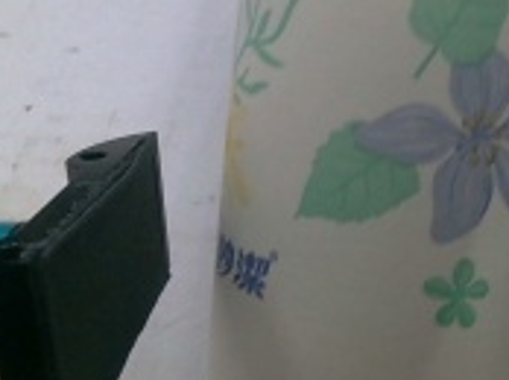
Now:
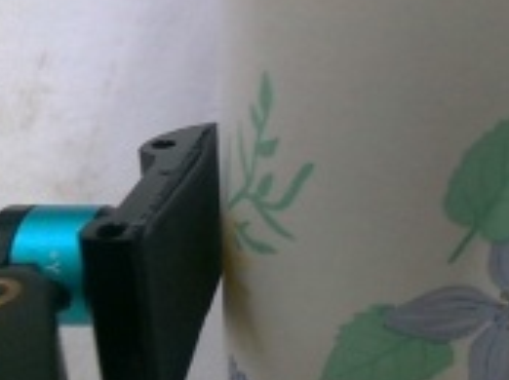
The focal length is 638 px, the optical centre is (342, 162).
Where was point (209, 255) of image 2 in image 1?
on the gripper
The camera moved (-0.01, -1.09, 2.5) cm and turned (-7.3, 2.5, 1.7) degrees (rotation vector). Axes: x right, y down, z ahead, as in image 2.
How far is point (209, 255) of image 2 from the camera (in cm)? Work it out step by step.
In image 1: it moves with the camera, so can't triangulate
Estimated depth ≈ 9.1 cm
